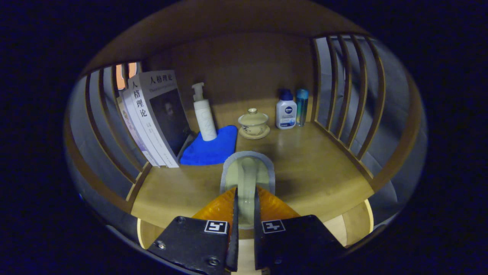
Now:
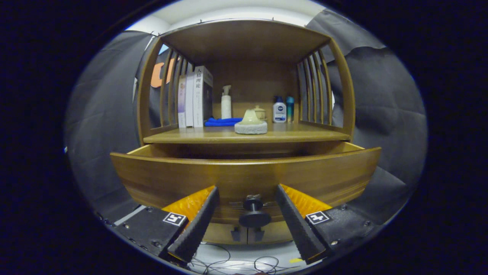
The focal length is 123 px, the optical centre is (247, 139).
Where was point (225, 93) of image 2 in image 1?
[198, 96]
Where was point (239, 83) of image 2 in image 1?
[217, 72]
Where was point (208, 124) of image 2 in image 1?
[185, 162]
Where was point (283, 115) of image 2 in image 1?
[292, 119]
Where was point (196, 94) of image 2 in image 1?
[147, 128]
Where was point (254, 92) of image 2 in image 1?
[244, 84]
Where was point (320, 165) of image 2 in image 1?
moved
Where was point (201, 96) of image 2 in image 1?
[156, 128]
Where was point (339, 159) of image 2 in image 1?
moved
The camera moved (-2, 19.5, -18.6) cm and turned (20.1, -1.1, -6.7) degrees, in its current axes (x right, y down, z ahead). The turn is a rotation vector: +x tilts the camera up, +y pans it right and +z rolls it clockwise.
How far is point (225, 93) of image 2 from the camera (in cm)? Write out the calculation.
Match in image 1: (198, 96)
Lens distortion: too large to triangulate
Depth by eye ≈ 51.0 cm
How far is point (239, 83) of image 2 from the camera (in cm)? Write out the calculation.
Match in image 1: (217, 72)
Lens distortion: too large to triangulate
Depth by eye ≈ 52.4 cm
